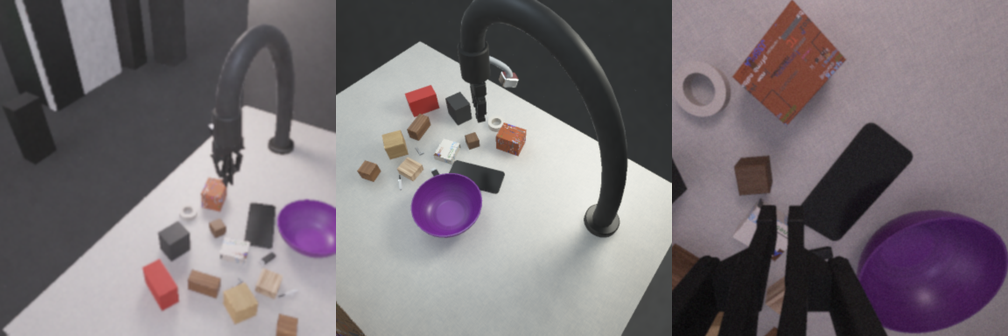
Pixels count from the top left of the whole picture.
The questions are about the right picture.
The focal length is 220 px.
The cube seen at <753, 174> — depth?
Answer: approximately 8.7 inches
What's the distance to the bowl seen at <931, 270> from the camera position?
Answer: approximately 13.9 inches
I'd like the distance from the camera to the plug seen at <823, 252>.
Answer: approximately 12.1 inches
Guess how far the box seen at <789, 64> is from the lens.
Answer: approximately 6.7 inches
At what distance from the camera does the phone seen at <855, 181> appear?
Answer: approximately 11.0 inches
